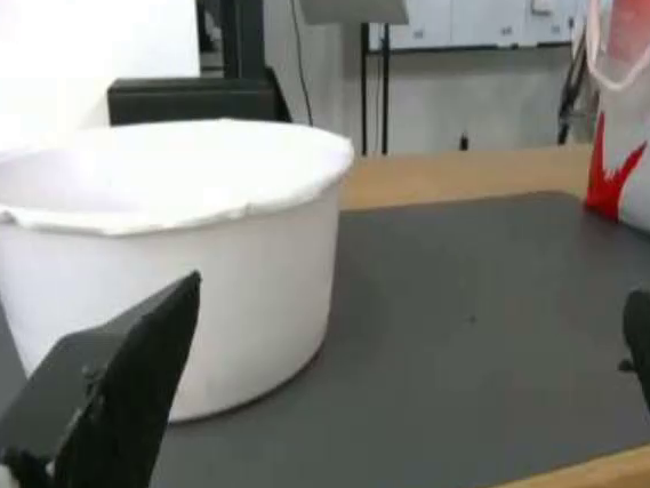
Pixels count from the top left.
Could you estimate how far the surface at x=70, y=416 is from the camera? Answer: 0.086m.
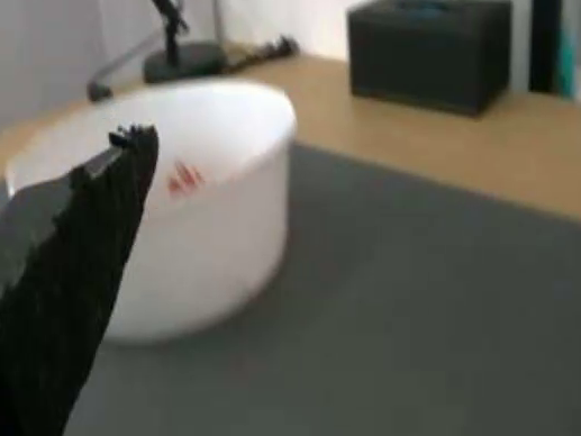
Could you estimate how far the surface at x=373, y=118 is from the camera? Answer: 0.734m.
